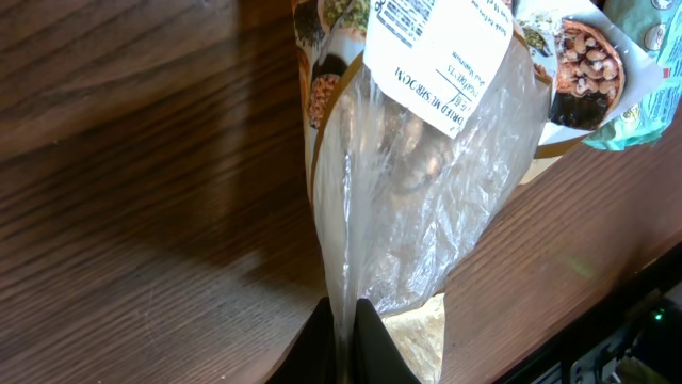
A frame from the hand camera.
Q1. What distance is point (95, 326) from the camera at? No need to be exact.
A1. around 16 cm

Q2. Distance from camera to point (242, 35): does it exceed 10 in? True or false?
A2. false

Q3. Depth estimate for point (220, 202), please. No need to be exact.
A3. around 16 cm

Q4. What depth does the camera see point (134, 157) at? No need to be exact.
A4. around 13 cm

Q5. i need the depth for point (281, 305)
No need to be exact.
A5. around 19 cm

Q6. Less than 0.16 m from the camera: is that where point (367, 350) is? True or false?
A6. true

